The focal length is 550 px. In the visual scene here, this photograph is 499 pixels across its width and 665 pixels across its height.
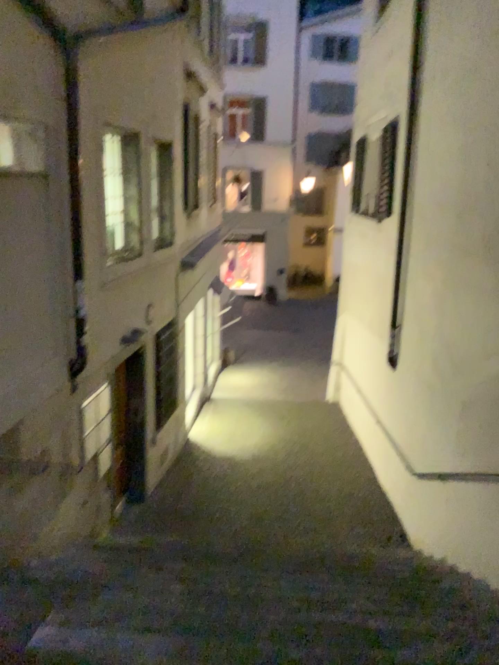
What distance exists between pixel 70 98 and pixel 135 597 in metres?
3.55

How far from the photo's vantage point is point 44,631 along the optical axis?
224 cm

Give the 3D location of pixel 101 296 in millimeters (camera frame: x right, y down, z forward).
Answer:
(-1314, -260, 4945)

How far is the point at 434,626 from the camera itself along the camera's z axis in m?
2.67

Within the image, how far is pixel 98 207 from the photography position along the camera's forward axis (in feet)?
15.4

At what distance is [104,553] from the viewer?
4.28 meters

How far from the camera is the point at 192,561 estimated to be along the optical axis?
409 cm

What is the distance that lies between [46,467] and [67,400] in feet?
1.87

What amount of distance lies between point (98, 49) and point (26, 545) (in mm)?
3889

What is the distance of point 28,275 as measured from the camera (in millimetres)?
3932

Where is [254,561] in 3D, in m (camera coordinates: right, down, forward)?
(0.05, 1.80, 4.21)

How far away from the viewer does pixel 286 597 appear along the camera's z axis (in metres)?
3.06

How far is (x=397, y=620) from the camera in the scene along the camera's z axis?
8.96 feet

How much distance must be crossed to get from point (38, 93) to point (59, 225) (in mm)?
981

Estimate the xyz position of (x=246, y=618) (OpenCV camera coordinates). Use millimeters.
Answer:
(-7, 1377, 2600)

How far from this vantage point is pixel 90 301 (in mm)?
4770
